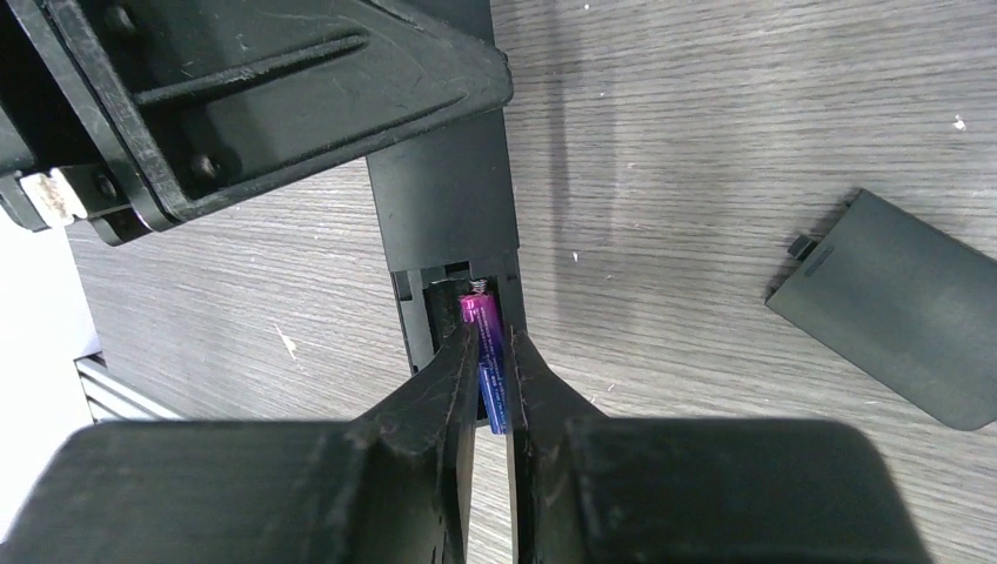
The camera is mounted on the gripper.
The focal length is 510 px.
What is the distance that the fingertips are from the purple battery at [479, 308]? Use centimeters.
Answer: The Euclidean distance from the gripper fingertips to the purple battery at [479, 308] is 1.2 centimeters.
